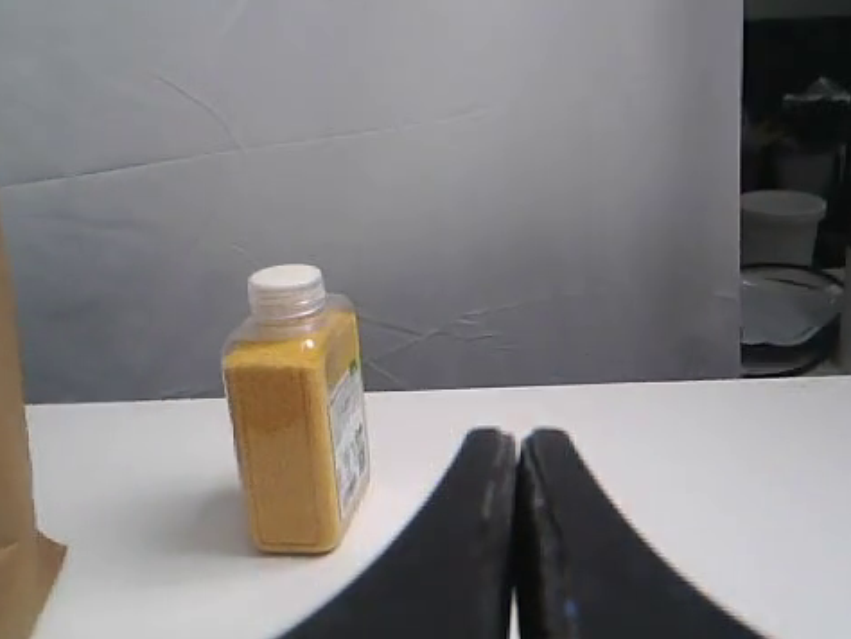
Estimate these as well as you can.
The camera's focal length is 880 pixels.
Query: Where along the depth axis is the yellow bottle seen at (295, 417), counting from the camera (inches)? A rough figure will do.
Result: 19 in
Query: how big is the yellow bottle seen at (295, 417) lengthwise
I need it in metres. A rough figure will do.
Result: 0.17 m
